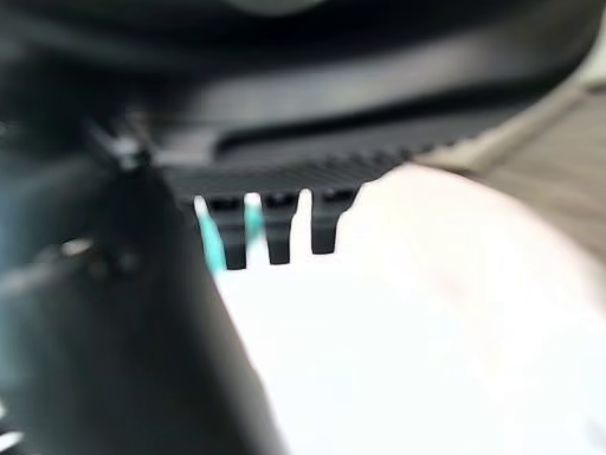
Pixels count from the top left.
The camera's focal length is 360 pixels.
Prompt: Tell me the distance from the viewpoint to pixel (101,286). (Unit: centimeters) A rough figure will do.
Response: 6 cm

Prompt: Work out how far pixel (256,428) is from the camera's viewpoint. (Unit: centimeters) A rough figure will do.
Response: 8 cm

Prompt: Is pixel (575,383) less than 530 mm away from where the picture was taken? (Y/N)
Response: Y

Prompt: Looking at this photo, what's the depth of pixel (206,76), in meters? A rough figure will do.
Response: 0.05 m

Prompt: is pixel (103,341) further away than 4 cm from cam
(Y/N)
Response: Y

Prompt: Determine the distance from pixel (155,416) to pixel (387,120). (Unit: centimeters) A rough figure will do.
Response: 7 cm

